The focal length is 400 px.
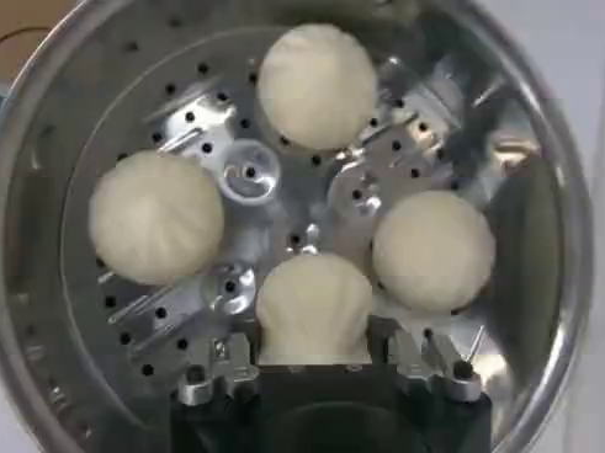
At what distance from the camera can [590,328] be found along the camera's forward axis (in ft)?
1.384

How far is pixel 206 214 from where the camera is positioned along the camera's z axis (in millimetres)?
217

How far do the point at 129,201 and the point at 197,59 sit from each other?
0.364 ft

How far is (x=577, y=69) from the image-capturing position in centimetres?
47.8

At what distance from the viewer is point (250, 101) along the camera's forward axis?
26.5 cm

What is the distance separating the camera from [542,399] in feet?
0.652

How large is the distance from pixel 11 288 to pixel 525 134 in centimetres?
27.4

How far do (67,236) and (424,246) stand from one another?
208 millimetres

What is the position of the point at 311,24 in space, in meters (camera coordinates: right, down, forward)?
(0.005, -0.129, 0.257)

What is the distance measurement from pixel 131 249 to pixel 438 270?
169 mm

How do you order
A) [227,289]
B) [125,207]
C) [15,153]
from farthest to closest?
[227,289]
[125,207]
[15,153]

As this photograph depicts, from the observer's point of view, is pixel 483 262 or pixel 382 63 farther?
pixel 382 63

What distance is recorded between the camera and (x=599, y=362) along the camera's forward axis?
0.413 meters

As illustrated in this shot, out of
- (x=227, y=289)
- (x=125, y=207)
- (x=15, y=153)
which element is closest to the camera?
(x=15, y=153)

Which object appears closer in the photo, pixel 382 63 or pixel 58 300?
pixel 58 300

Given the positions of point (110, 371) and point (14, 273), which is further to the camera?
point (110, 371)

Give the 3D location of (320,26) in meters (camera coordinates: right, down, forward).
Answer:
(0.011, -0.119, 0.241)

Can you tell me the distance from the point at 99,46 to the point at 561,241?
262 millimetres

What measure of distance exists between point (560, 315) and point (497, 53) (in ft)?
0.469

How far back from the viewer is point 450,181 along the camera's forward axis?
267 mm

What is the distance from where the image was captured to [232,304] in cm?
24.7

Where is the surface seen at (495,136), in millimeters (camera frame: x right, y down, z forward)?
(116, -54, 242)

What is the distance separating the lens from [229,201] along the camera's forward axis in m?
0.256
